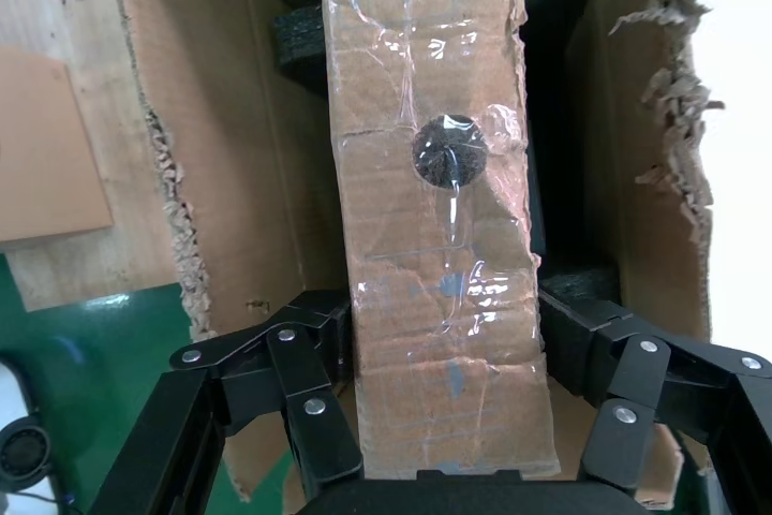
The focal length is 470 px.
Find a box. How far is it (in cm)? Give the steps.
Pixel: (33, 195)
Opposite edges: (37, 56), (37, 241)
Apparent size = 241 - 56 = 185 px
Physical size ≈ 40.0 cm
Distance = focal length * physical size / apparent size = 470 * 40.0 / 185 = 101.6 cm
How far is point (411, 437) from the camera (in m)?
0.129
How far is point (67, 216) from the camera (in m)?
1.032
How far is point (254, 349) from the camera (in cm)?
11.9
